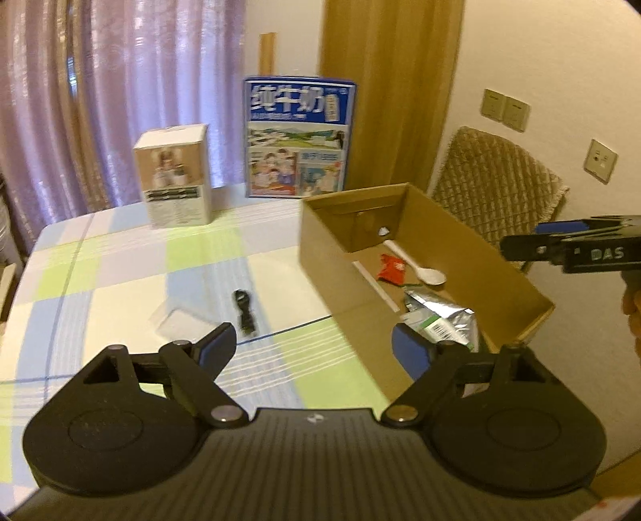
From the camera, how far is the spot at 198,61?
106.4 centimeters
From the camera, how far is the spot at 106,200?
118.3 centimeters
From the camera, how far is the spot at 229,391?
32.8 centimeters
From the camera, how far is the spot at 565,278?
63.7 centimeters
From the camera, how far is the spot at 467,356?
8.6 centimeters
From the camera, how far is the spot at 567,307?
63.4 centimeters
